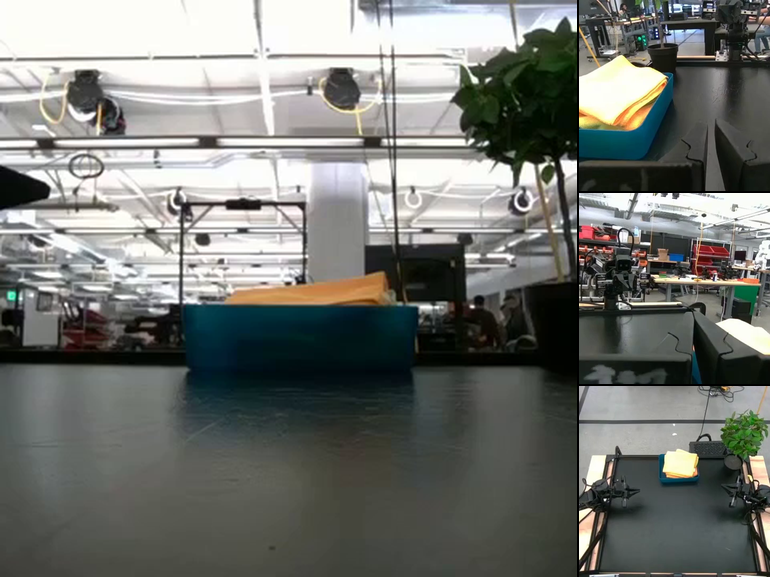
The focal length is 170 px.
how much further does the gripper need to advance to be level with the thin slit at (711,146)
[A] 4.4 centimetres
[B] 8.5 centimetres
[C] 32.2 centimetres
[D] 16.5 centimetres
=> [D] 16.5 centimetres
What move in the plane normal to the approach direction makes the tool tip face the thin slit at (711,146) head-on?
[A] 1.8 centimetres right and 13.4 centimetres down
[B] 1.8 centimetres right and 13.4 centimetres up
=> [A] 1.8 centimetres right and 13.4 centimetres down
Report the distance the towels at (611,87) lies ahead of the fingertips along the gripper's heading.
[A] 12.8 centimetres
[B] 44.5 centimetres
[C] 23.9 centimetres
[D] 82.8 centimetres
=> [C] 23.9 centimetres
